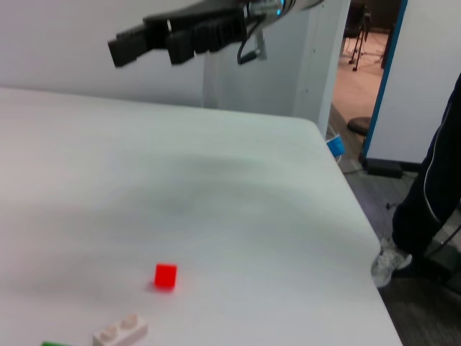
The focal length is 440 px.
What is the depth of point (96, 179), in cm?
49.0
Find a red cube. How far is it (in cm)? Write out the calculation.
Pixel: (164, 275)
Edge pixels: (163, 291), (167, 263)
Span in pixels = √((167 - 163)² + (291 - 263)²) = 28 px
Actual span ≈ 2.2 cm
Distance from the camera = focal length · actual span / span in pixels = 440 · 2.2 / 28 = 34.6 cm
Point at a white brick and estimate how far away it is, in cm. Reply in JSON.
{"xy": [120, 331], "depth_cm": 28.1}
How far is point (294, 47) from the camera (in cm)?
83.4
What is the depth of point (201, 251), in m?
0.383
